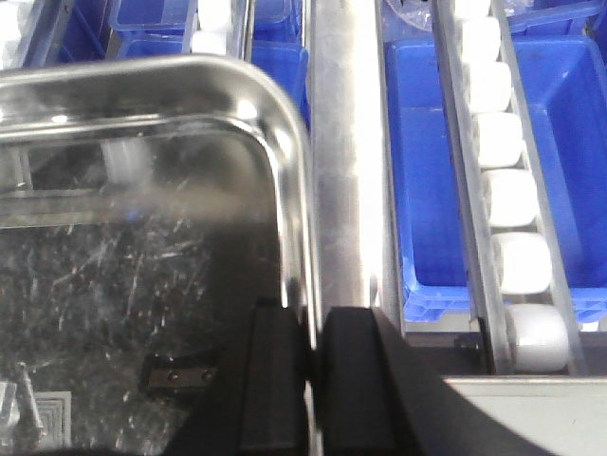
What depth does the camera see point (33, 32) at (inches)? 11.8 in
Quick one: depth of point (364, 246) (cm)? 22.7 cm
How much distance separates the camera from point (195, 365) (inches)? 6.3 in
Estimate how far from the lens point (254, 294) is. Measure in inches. 6.3 in
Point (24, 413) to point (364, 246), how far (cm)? 15.2 cm
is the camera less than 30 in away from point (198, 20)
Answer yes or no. yes
